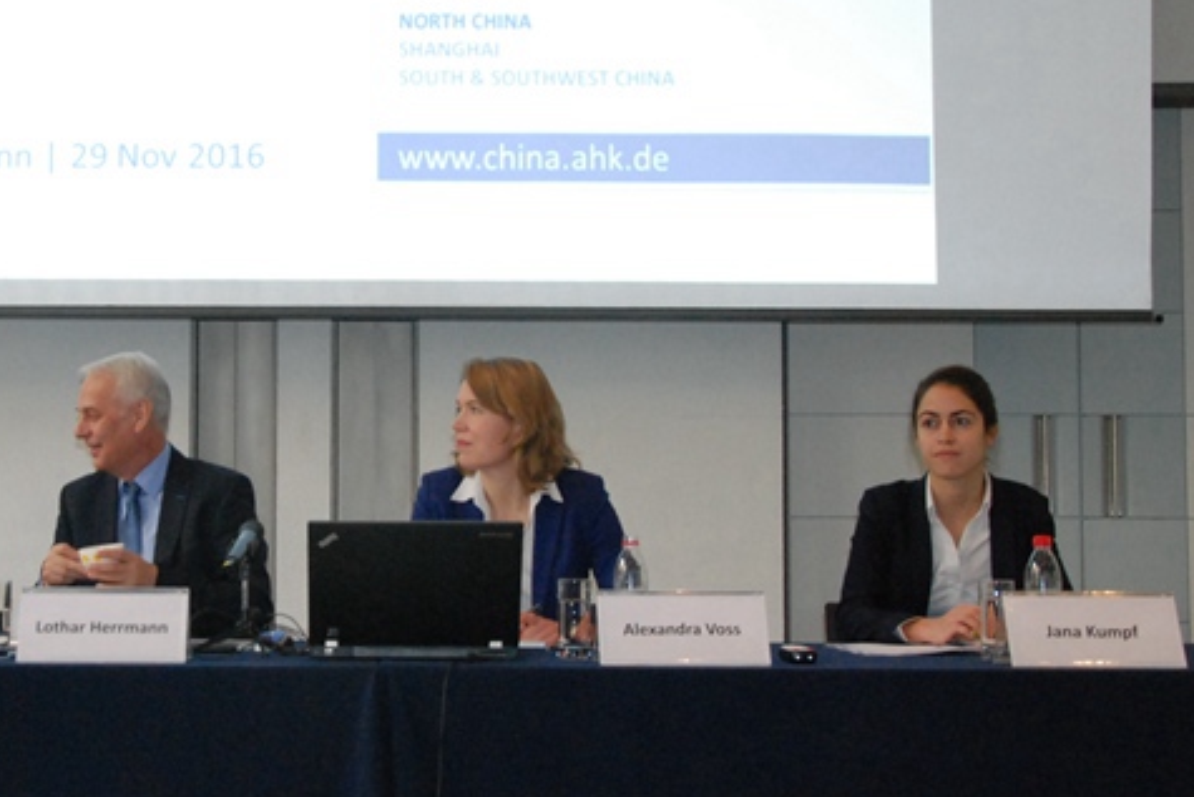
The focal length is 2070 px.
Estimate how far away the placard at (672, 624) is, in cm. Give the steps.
Edges: (596, 629), (769, 629)
Real size ~ 30.3 cm
Apparent size = 769 - 596 = 173 px
Distance = focal length * real size / apparent size = 2070 * 30.3 / 173 = 362.5 cm
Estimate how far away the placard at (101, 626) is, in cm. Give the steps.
Edges: (13, 626), (189, 626)
Real size ~ 30.9 cm
Apparent size = 189 - 13 = 176 px
Distance = focal length * real size / apparent size = 2070 * 30.9 / 176 = 363.4 cm
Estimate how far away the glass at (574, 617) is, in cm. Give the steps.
Edges: (576, 578), (577, 658)
Real size ~ 14.4 cm
Apparent size = sqrt((577 - 576)**2 + (658 - 578)**2) = 80 px
Distance = focal length * real size / apparent size = 2070 * 14.4 / 80 = 372.6 cm
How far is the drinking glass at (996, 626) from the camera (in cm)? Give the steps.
Edges: (997, 578), (993, 662)
Real size ~ 15.1 cm
Apparent size = sqrt((997 - 993)**2 + (662 - 578)**2) = 84 px
Distance = focal length * real size / apparent size = 2070 * 15.1 / 84 = 372.1 cm
